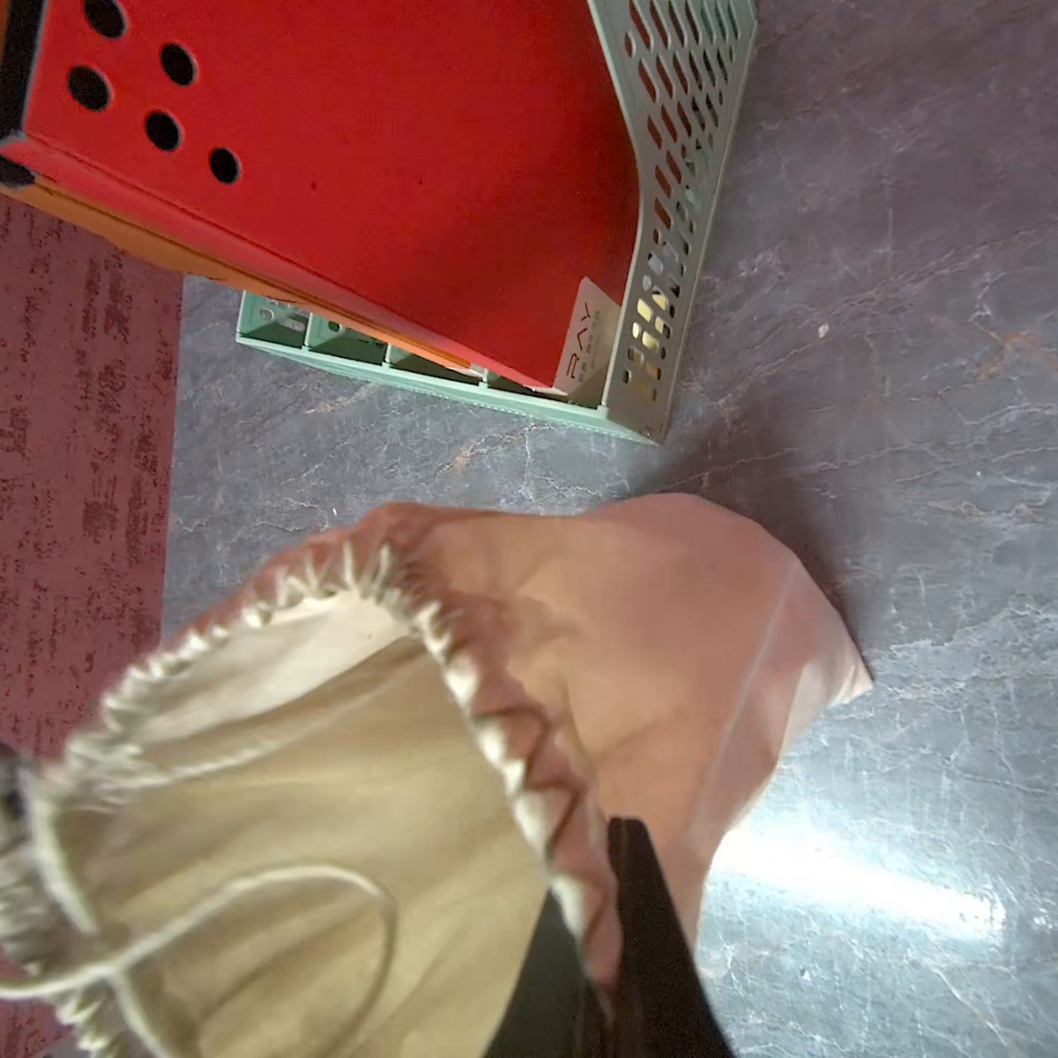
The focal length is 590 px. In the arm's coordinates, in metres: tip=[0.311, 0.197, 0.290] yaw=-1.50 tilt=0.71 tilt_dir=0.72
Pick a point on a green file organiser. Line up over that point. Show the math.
Green file organiser: pixel (669, 231)
Spot straight below the gripper: (826, 650)
Offset right in the picture ~ -0.070 m
Offset up in the picture ~ 0.219 m
Picture right, in the arm's axes = (cos(yaw), sin(yaw)) = (cos(-1.50), sin(-1.50)) = (0.071, -0.997)
Picture up, in the arm's axes = (-sin(yaw), cos(yaw)) = (0.997, 0.071)
Move = offset right * picture right + offset up * picture up = -0.070 * (0.071, -0.997) + 0.219 * (0.997, 0.071) = (0.213, 0.085) m
Goal = tip + move = (0.311, 0.197) + (0.213, 0.085) = (0.524, 0.282) m
Distance to move = sqrt(0.213**2 + 0.085**2) = 0.229 m
Lined up already (within 0.02 m)? 0.229 >= 0.02, so no
